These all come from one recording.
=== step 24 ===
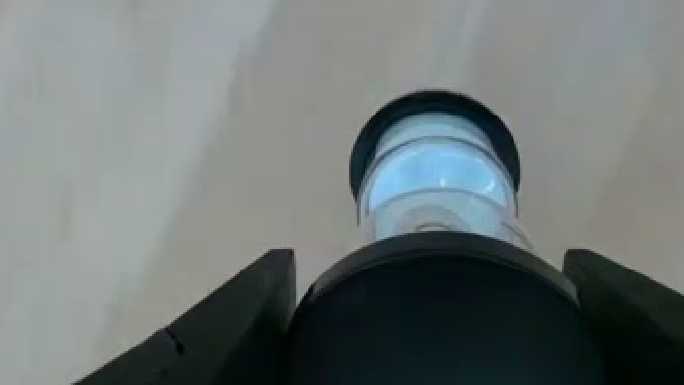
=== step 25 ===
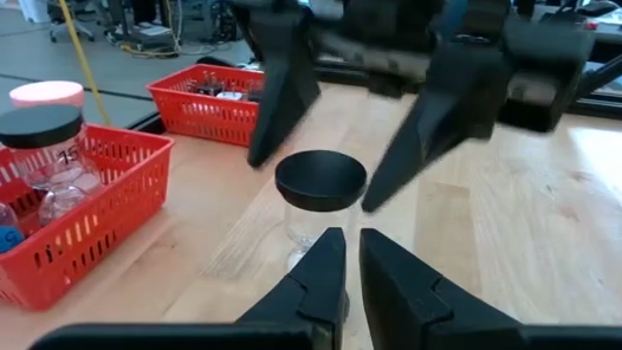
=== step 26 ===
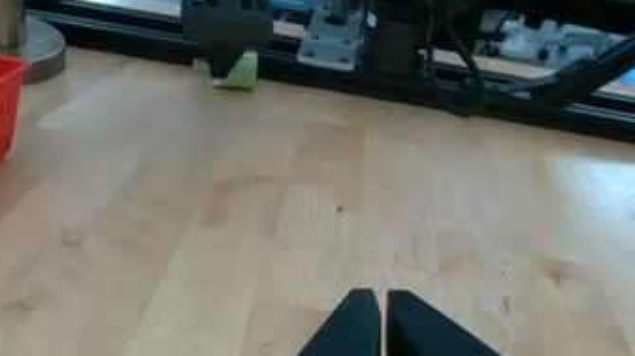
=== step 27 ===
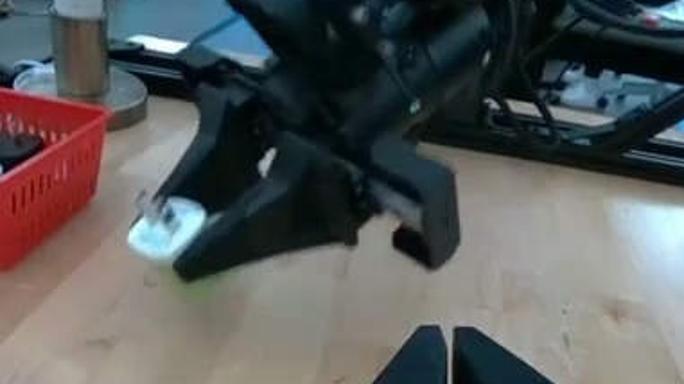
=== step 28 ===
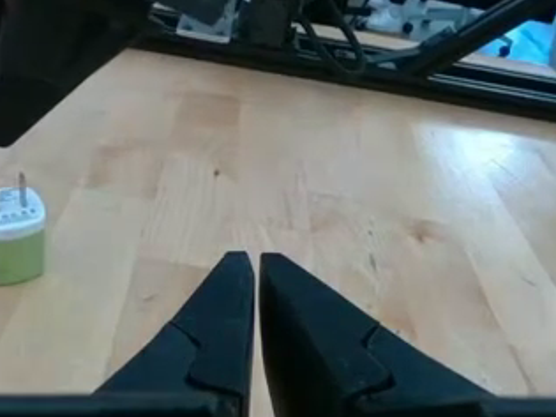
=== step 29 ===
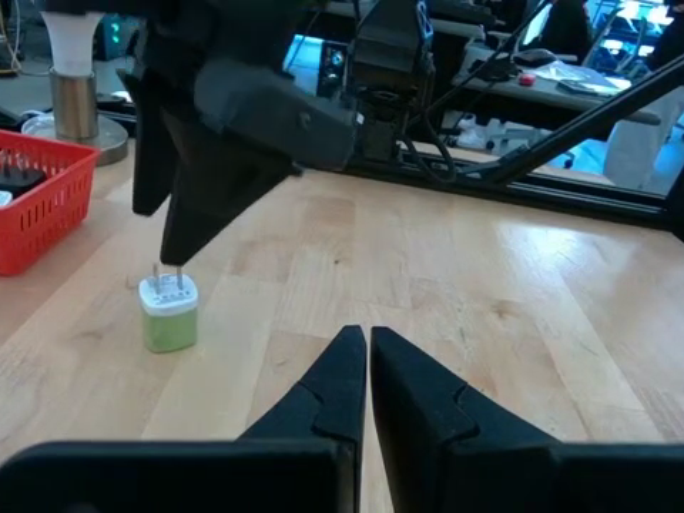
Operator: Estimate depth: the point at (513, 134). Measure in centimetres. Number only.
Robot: 87.6
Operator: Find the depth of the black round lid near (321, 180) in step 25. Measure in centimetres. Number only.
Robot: 18.0
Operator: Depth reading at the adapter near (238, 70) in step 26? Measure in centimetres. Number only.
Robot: 50.7
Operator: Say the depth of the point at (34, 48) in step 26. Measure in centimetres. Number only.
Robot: 47.3
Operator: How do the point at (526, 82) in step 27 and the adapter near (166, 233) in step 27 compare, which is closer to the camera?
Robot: adapter near (166, 233) in step 27
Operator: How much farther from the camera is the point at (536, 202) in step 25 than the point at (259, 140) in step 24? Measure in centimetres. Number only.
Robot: 11.5
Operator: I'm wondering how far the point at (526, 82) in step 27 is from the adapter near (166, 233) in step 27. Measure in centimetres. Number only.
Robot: 39.9
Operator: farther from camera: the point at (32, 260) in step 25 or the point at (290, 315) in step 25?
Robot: point at (32, 260) in step 25
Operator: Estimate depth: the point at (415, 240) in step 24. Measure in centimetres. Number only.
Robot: 8.6
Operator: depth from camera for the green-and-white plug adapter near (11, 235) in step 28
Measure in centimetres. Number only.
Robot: 23.5
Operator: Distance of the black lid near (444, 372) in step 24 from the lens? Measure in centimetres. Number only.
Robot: 8.8
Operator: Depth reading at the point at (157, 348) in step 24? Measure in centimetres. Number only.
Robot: 7.3
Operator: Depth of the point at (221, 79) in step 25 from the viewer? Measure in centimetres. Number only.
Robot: 49.4
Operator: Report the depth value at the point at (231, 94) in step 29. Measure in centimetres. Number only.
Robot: 13.9
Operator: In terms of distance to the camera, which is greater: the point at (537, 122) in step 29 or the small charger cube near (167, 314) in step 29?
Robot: point at (537, 122) in step 29
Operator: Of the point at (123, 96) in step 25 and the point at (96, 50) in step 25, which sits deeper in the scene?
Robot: point at (96, 50) in step 25
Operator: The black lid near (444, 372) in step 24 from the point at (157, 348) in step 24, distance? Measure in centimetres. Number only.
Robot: 3.8
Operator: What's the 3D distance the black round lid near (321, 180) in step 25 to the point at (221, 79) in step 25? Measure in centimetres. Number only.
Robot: 35.8
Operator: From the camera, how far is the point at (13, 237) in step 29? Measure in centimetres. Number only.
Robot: 27.1
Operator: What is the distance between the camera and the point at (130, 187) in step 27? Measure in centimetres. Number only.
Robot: 40.3
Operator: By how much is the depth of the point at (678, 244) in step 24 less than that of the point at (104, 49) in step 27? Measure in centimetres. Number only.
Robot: 25.6
